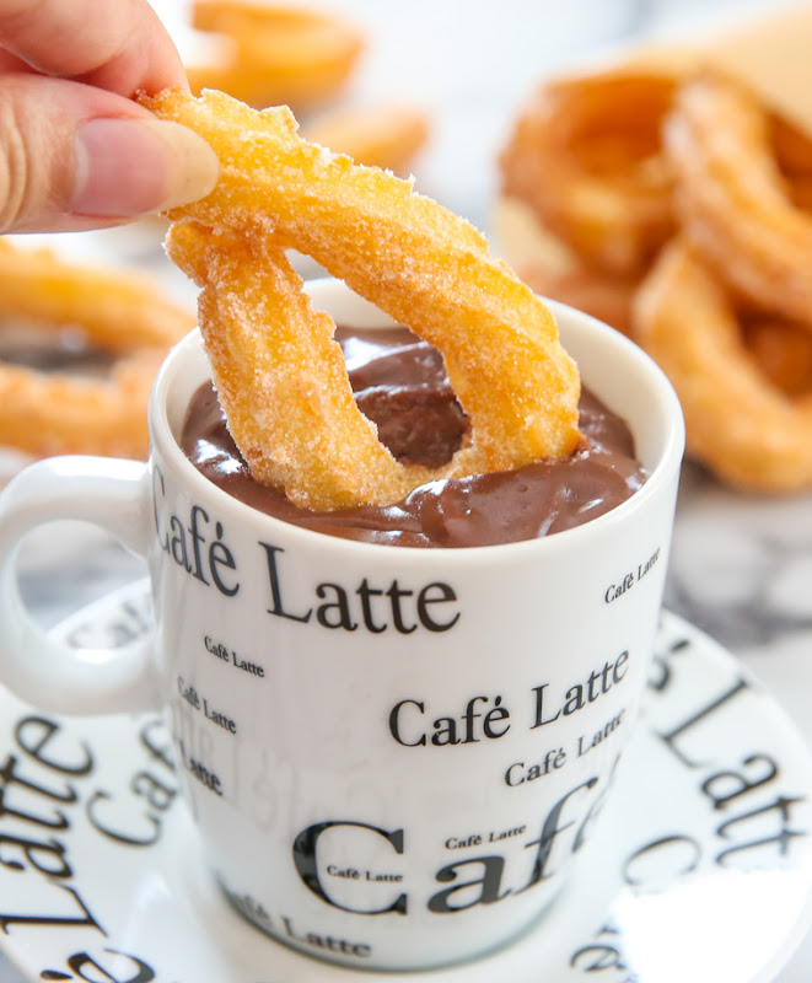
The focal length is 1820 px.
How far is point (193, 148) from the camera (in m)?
0.20
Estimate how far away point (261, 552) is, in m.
0.21
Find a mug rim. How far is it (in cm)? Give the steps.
Pixel: (410, 551)
Opposite edges: (152, 451), (679, 462)
Apparent size = √((679 - 152)² + (462 - 451)²) = 527 px
Physical size ≈ 6.4 cm
Depth = focal length × physical size / apparent size = 1820 × 6.4 / 527 = 22.1 cm
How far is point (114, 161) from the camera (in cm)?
20.5
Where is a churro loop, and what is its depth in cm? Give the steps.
Pixel: (392, 279)
Opposite edges: (152, 98), (562, 456)
Apparent size = √((562 - 152)² + (456 - 98)²) = 544 px
Physical size ≈ 6.4 cm
Depth = focal length × physical size / apparent size = 1820 × 6.4 / 544 = 21.4 cm
